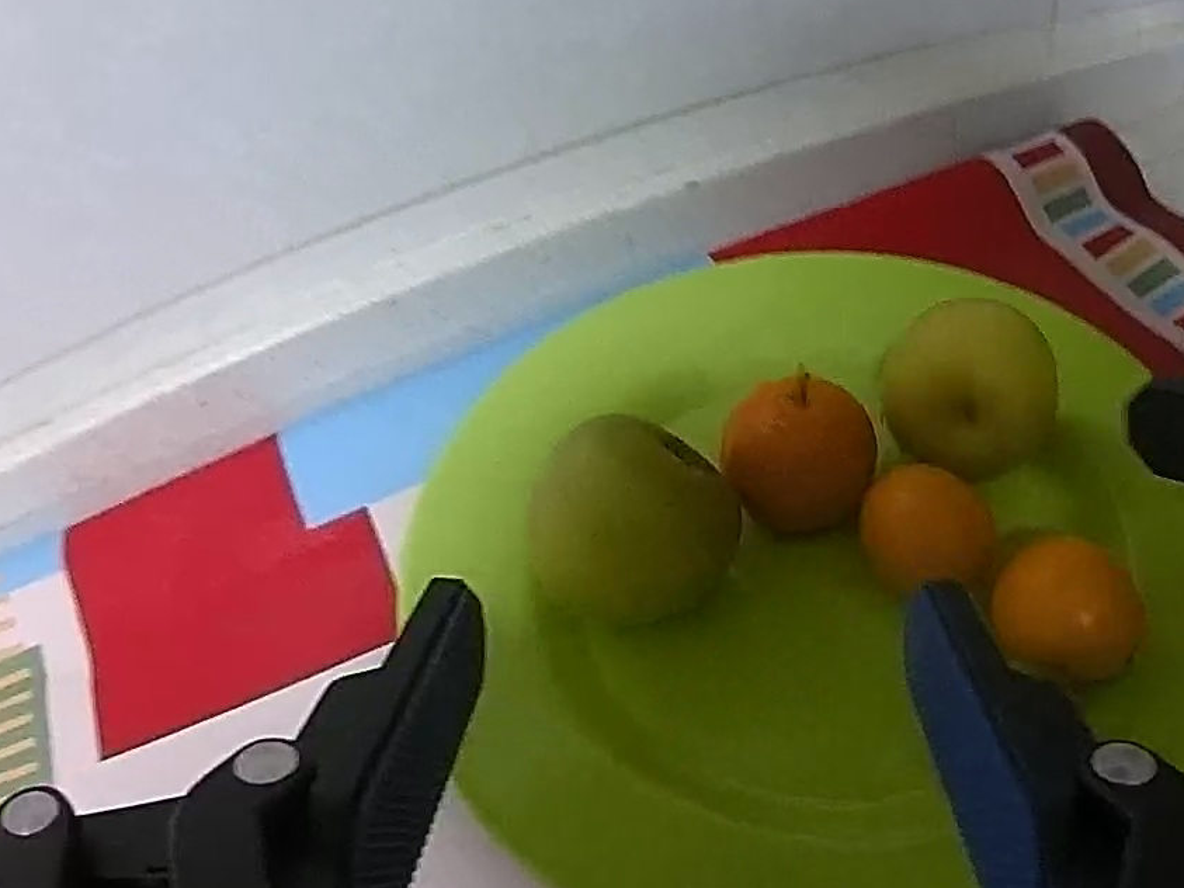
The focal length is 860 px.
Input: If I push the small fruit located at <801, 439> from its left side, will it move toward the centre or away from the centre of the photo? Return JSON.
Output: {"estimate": "away from the centre"}
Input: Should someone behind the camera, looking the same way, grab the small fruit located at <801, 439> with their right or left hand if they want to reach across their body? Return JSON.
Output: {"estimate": "left"}
